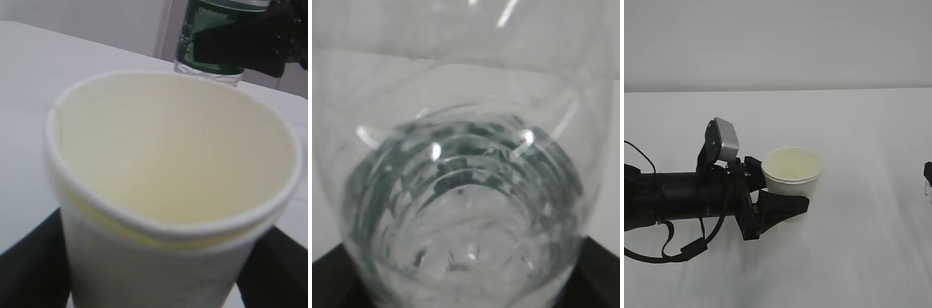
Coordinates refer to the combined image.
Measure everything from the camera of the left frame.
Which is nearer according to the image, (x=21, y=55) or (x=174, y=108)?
(x=174, y=108)

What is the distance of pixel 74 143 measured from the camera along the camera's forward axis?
3.72 inches

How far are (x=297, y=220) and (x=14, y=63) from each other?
1.324ft

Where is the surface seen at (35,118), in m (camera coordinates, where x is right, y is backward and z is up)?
(-0.126, -0.335, 0.037)

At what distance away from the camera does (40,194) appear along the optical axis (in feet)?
0.816

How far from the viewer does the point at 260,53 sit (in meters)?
0.225

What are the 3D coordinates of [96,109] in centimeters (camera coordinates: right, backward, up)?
(-1.8, -9.7, 1.4)

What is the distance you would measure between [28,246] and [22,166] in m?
0.202

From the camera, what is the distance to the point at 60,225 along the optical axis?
9.9 cm

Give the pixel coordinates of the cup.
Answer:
(167,193)

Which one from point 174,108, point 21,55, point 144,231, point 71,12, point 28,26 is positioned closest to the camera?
point 144,231

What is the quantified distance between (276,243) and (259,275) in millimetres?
12

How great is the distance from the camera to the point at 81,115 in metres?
0.094

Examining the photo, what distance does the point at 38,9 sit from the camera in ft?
2.235

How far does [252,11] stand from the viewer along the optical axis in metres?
0.222

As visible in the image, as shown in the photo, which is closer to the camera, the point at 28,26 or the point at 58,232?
the point at 58,232

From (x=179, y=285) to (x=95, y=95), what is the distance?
5.8 centimetres

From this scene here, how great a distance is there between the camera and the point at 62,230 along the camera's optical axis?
9.8 centimetres
